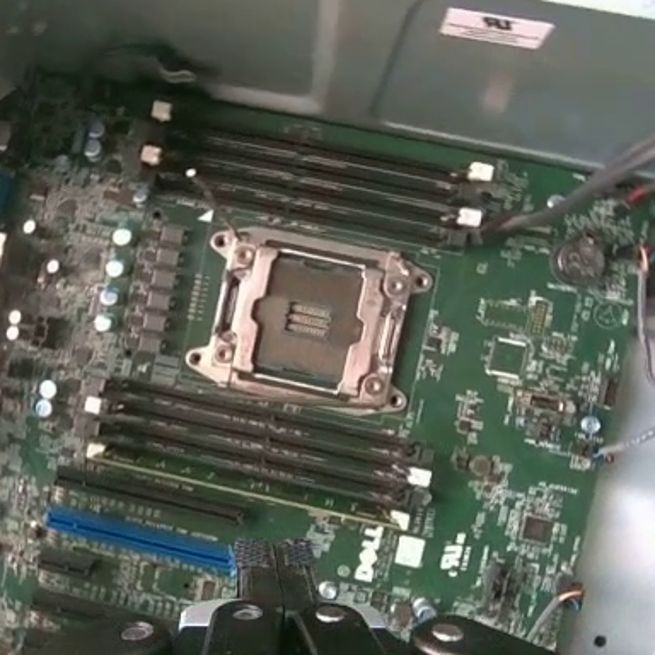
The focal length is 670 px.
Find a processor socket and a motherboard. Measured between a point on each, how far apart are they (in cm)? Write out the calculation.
Processor socket: at (309, 307), depth ≈ 31.0 cm
Motherboard: at (263, 336), depth ≈ 31.1 cm
Difference across the image ≈ 2.5 cm
Depth difference = 31.1 − 31.0 = 0.1 cm
Distance = √(difference across the image² + depth difference²) = √(2.5² + 0.1²) = 2.5 cm
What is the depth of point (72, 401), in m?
0.322
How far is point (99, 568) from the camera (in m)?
0.322
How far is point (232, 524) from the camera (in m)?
0.315
